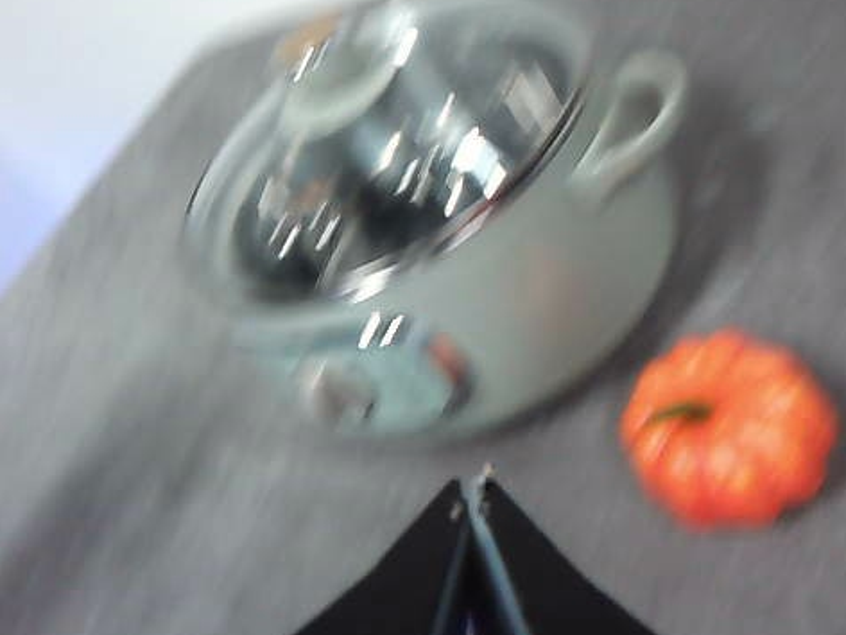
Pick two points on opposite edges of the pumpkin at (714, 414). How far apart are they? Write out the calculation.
Real size: about 8.0 cm
Edges: (667, 351), (787, 510)
Apparent size = sqrt((787 - 667)^2 + (510 - 351)^2) = 199 px
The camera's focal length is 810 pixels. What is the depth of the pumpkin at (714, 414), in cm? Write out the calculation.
Depth = focal length * real size / apparent size = 810 * 8.0 / 199 = 32.6 cm
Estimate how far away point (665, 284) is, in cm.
44.5
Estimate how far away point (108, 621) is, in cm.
48.7
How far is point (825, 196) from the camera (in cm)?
42.9
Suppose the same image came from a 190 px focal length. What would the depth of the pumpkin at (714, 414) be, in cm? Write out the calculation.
Depth = focal length * real size / apparent size = 190 * 8.0 / 199 = 7.6 cm
